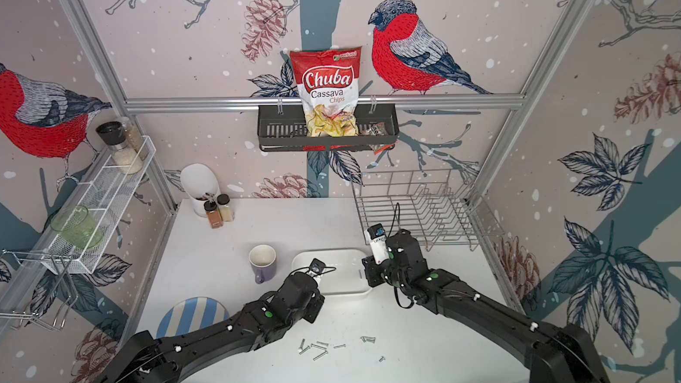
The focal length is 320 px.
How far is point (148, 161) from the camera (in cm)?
91.2
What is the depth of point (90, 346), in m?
0.82
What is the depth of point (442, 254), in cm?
108.0
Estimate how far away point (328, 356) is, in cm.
86.5
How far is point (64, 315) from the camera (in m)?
0.65
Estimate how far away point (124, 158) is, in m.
0.85
